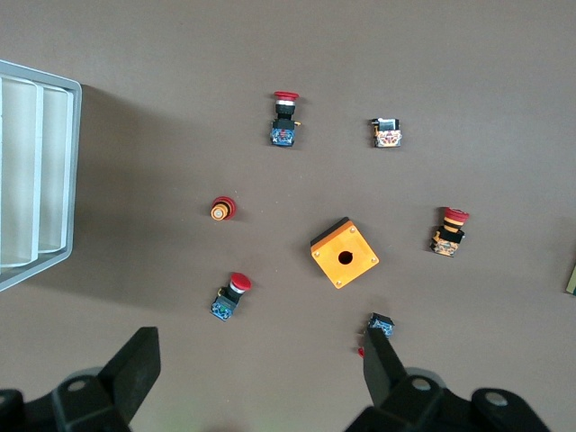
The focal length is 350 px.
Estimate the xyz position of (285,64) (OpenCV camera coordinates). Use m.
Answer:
(-0.007, -0.233, 0.519)

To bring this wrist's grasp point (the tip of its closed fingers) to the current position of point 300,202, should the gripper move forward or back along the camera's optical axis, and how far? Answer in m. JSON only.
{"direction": "forward", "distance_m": 0.402}

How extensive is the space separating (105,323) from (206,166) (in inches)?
13.34

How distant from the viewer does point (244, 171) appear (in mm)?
555

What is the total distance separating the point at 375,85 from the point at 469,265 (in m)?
0.336

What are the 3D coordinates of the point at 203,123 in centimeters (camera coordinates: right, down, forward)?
(-13.4, -14.9, 53.9)

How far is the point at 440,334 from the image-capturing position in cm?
61.6

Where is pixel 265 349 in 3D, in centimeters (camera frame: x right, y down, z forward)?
(-4.4, 23.2, 62.5)

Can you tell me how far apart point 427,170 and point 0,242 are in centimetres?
60.9

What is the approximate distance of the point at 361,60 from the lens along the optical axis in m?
0.518

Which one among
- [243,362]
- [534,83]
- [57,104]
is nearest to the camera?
[57,104]

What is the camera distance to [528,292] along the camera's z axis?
1.960 feet

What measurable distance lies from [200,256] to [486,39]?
55.6 cm

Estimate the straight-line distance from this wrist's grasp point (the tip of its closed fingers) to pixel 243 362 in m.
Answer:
0.512

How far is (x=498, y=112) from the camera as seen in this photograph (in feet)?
1.749

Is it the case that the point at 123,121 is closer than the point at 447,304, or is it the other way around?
the point at 123,121

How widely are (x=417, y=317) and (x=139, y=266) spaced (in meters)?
0.489

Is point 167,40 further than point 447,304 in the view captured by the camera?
No

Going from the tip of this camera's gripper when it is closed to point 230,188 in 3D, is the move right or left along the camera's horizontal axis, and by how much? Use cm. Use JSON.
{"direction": "left", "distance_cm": 8.6}

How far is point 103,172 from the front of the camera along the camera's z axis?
0.556 metres

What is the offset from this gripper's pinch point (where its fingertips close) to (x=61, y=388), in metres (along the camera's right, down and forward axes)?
(-0.058, -0.012, -0.060)

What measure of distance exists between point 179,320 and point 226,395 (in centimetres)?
17.1

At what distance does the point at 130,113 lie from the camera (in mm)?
536

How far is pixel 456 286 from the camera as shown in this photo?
59.6 centimetres

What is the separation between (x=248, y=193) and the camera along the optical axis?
563mm

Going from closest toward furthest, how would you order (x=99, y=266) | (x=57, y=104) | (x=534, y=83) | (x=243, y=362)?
(x=57, y=104) → (x=534, y=83) → (x=99, y=266) → (x=243, y=362)

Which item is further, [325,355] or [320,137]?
[325,355]
